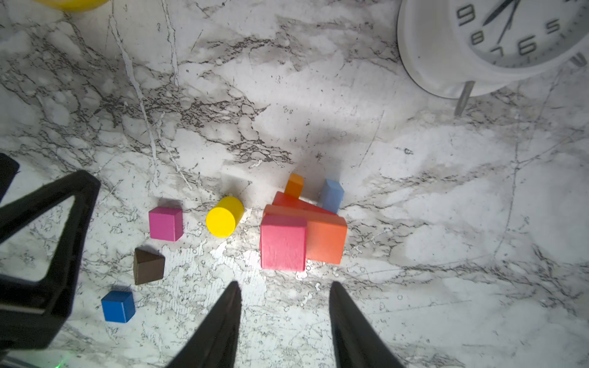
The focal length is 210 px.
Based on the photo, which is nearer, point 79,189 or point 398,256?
point 79,189

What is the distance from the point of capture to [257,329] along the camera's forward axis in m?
0.259

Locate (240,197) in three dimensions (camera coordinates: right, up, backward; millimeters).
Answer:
(-50, -20, -224)

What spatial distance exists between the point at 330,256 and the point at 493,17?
18.4 cm

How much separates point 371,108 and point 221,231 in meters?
0.181

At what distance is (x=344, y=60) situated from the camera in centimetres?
18.6

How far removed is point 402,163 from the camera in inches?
7.91

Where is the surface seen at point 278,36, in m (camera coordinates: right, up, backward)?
(-0.007, 0.120, -0.187)

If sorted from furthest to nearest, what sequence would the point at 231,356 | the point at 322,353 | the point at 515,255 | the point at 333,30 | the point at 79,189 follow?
the point at 322,353, the point at 515,255, the point at 333,30, the point at 79,189, the point at 231,356

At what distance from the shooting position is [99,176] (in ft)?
0.765

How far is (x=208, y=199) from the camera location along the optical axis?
228 mm

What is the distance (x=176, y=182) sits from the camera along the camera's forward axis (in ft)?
0.743

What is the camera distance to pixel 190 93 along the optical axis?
20.5 centimetres

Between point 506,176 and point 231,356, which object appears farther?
point 506,176

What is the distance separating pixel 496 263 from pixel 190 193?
33.2 centimetres

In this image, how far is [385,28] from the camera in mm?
178

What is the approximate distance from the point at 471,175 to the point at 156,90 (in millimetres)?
320

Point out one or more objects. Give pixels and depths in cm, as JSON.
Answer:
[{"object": "orange brick", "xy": [326, 239], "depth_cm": 14.3}, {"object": "pink-red cube", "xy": [283, 243], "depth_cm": 13.1}, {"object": "orange leg", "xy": [294, 185], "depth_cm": 18.5}, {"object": "white alarm clock", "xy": [477, 42], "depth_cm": 13.8}, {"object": "light-blue leg", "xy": [331, 195], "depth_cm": 18.4}]
